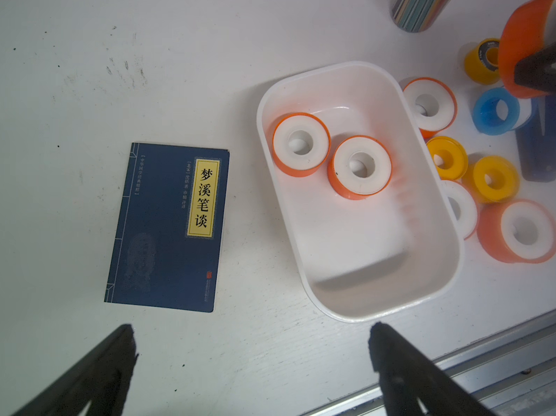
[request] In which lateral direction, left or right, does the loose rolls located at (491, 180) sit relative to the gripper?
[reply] right
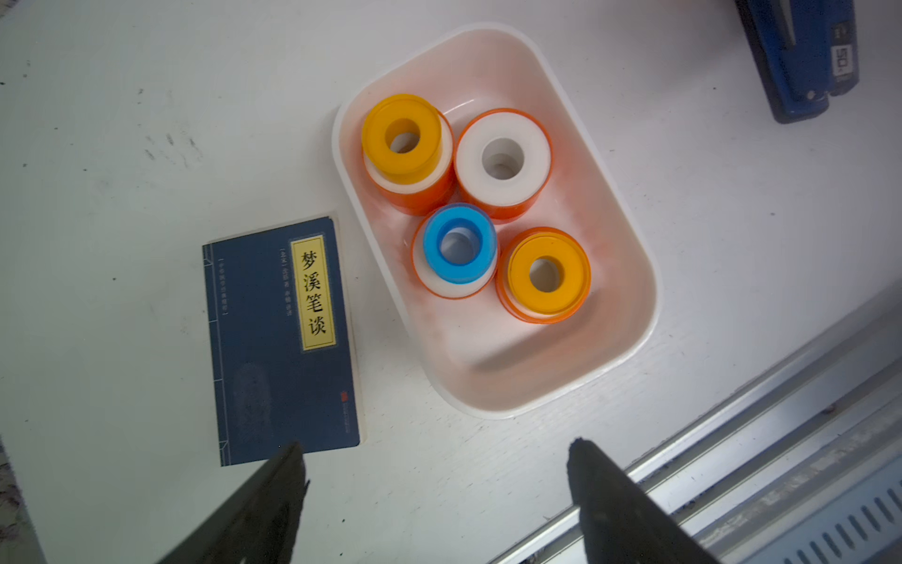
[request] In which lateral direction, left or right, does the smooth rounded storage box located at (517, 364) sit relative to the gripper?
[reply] right
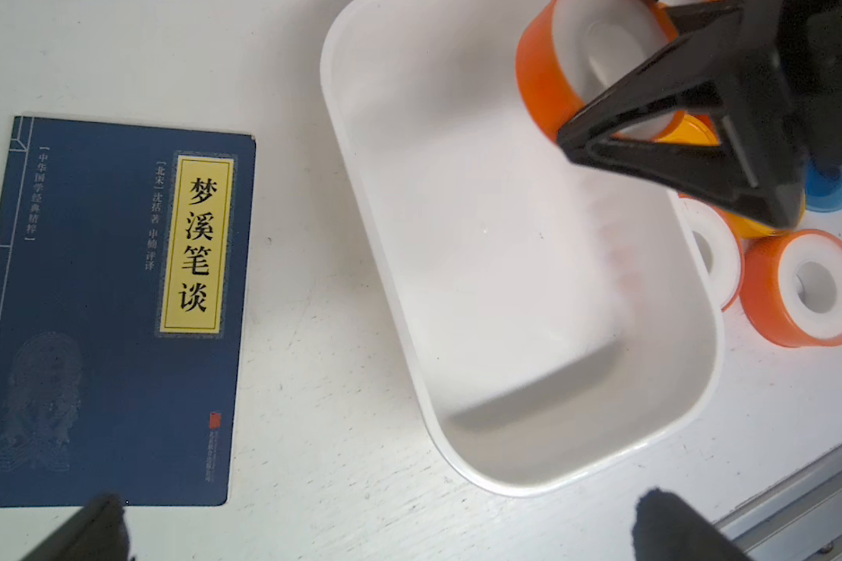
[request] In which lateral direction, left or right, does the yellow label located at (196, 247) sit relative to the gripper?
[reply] left
